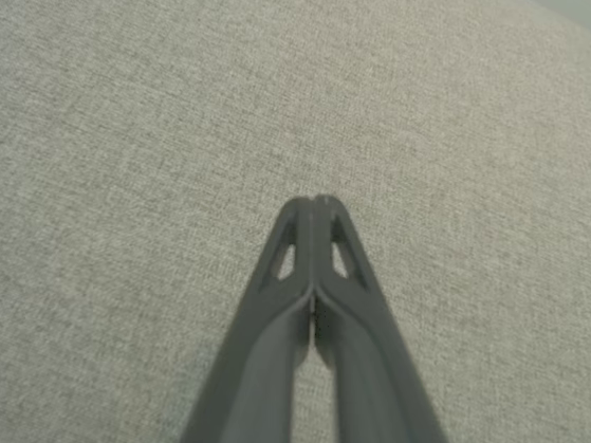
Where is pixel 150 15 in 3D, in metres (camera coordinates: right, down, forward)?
(-0.057, -0.082, 0.200)

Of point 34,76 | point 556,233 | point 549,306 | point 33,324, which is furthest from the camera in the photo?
point 556,233

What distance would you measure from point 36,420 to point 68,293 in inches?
1.22

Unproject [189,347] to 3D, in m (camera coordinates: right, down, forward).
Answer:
(-0.028, 0.033, 0.139)

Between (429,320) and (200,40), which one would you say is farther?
(200,40)

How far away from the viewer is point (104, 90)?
0.17 metres

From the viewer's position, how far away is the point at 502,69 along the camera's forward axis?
0.28 m

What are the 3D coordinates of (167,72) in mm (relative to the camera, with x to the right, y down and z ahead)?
(-46, -55, 185)

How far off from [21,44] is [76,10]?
2.8 cm

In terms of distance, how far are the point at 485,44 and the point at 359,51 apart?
0.10m

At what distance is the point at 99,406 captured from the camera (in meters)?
0.13

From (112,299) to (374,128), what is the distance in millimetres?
122

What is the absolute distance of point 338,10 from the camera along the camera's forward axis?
9.84 inches

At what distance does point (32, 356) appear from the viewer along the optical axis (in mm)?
126

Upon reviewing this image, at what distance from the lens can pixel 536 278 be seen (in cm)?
19.3

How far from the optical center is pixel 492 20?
0.31 m

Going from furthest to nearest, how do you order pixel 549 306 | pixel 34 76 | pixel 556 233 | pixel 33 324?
pixel 556 233, pixel 549 306, pixel 34 76, pixel 33 324

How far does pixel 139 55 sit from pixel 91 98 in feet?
0.09

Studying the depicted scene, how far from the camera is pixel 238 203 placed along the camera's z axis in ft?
0.55

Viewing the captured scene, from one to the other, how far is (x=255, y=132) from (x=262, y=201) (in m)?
0.03

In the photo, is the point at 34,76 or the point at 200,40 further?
the point at 200,40

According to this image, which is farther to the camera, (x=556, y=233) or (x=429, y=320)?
(x=556, y=233)

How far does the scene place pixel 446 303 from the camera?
17.4cm
